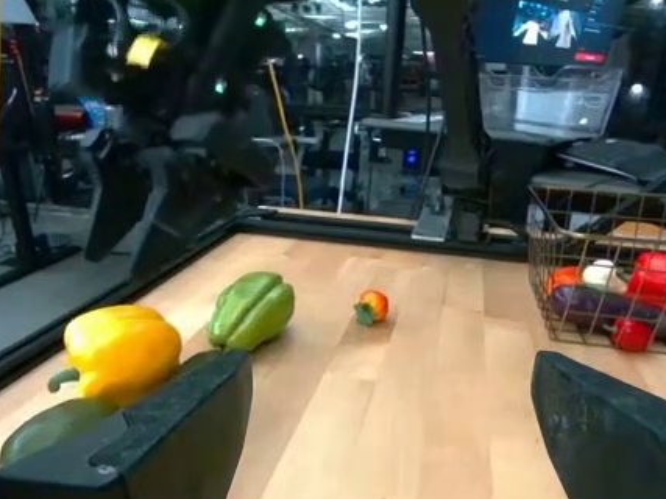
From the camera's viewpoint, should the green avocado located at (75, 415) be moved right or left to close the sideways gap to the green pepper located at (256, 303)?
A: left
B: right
B
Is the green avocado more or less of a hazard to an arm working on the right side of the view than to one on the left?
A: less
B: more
A
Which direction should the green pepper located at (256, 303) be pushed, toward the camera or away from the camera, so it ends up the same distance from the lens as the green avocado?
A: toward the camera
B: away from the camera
A
